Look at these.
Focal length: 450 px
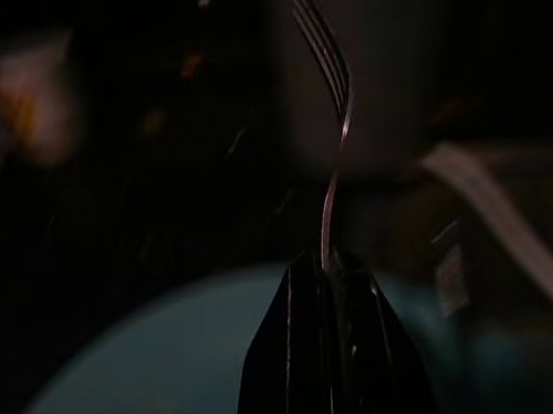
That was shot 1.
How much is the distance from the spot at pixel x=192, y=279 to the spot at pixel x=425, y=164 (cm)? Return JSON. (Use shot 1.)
{"estimate_cm": 18.0}
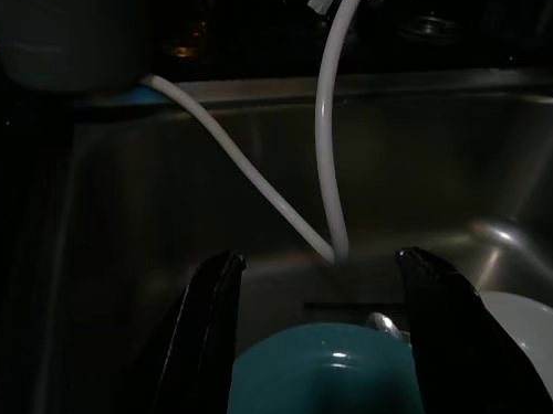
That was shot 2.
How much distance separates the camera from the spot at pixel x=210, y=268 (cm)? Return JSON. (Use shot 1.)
{"estimate_cm": 25.4}
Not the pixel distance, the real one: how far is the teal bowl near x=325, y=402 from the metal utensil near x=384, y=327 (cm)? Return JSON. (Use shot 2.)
{"estimate_cm": 9.9}
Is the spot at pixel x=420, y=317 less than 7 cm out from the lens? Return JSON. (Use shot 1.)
{"estimate": false}
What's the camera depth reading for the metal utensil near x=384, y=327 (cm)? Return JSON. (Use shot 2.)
{"estimate_cm": 41.5}
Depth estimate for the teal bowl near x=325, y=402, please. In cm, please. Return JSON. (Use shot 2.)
{"estimate_cm": 34.9}
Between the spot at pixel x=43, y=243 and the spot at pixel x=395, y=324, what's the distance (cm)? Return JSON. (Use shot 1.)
{"estimate_cm": 27.9}
